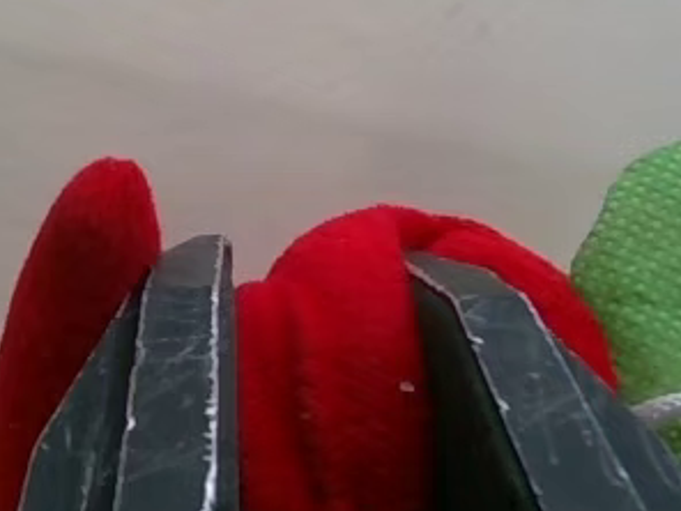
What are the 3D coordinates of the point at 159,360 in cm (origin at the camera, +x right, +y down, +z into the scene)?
(-1.4, 0.8, 7.0)

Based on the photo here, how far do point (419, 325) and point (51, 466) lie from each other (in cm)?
3.5

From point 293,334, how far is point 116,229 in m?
0.020

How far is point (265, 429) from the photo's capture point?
7.6 cm

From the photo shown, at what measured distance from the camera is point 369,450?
0.076 metres

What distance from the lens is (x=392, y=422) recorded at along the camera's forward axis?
7.8 centimetres

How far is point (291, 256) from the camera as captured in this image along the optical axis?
0.091 meters

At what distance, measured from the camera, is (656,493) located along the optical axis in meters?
0.066

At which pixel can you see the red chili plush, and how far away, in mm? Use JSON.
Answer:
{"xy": [327, 417], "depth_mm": 76}

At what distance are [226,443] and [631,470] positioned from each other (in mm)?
28

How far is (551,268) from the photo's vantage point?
0.330 feet

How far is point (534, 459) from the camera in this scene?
6.5cm

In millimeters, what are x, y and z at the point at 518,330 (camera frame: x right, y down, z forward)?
(14, 6, 77)

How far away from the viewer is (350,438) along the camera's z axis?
0.076 metres

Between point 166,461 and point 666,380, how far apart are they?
63 mm
